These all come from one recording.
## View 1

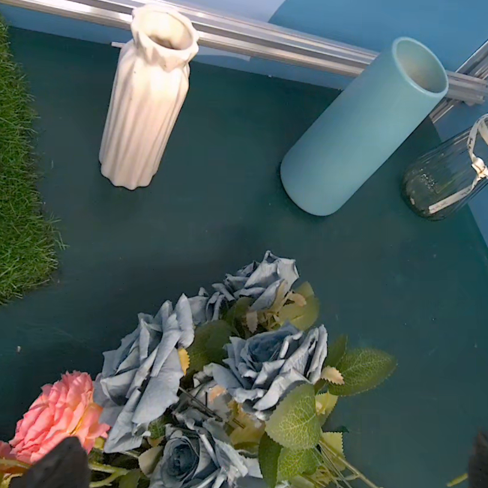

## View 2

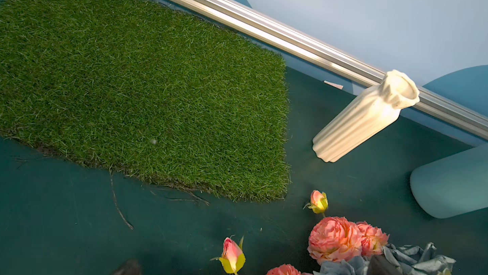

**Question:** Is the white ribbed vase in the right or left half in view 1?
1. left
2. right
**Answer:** 1

